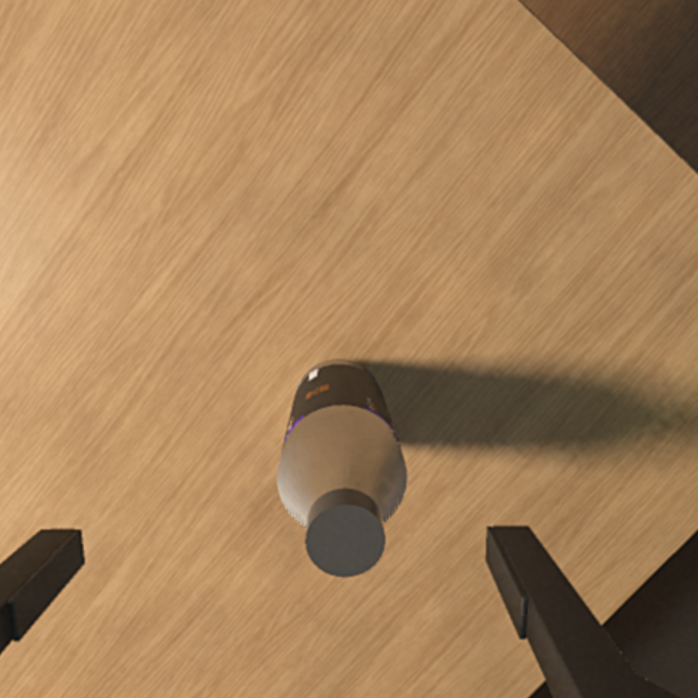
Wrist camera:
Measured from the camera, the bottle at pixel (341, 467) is 21.9 centimeters away.
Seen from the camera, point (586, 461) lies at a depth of 38.0 centimeters.
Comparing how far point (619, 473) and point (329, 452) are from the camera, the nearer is point (329, 452).
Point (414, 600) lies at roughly 39.8 centimeters from the camera.
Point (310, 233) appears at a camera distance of 34.1 centimeters.
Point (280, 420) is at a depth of 36.6 centimeters.
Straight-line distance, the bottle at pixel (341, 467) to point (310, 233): 17.5 centimeters.
